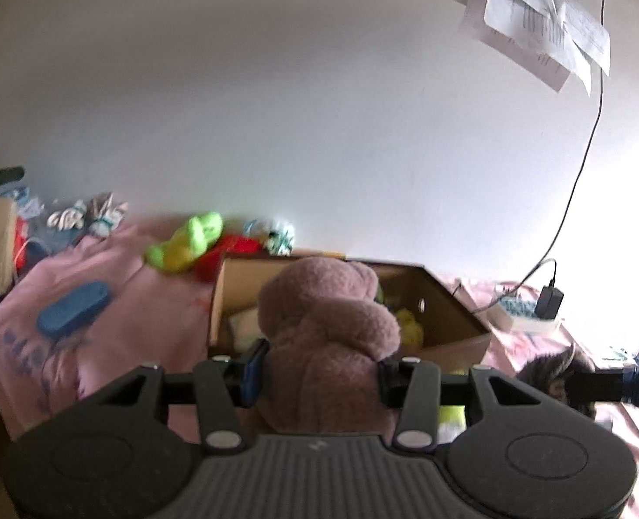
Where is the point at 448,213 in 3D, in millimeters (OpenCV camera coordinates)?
(307, -111, 724)

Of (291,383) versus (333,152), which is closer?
(291,383)

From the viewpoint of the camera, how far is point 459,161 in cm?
67.7

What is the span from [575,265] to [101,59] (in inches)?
57.07

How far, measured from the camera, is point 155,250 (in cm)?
59.6

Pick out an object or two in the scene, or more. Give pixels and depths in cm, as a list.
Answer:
- open box (450, 307): 43.9 cm

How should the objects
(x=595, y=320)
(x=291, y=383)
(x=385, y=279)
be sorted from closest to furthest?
(x=291, y=383), (x=385, y=279), (x=595, y=320)

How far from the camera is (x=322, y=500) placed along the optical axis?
0.141 ft

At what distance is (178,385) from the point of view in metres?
0.087

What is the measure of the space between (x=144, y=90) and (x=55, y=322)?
0.557 metres

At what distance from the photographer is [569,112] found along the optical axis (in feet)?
1.979

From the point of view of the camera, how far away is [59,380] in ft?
1.001

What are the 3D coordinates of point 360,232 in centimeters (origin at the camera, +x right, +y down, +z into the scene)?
(9.4, -6.4, 74.7)

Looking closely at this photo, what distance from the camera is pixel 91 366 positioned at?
0.331 metres

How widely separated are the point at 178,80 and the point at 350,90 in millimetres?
392

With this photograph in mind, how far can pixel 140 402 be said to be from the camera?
0.071 metres

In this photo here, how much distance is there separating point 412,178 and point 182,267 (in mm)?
526
